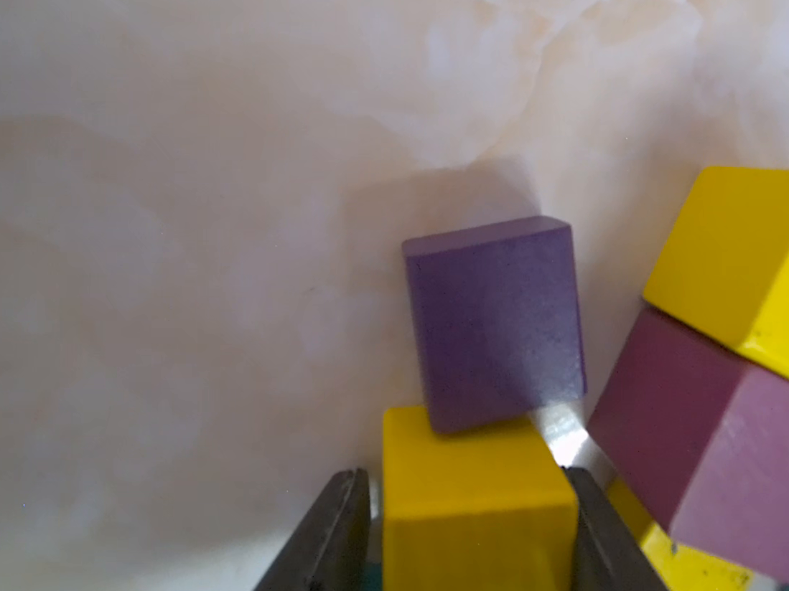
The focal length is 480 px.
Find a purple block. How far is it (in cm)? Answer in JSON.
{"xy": [490, 277], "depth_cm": 8.4}
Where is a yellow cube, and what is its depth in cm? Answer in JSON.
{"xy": [787, 271], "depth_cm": 8.0}
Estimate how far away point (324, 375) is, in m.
0.095
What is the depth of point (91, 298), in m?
0.086
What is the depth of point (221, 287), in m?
0.089
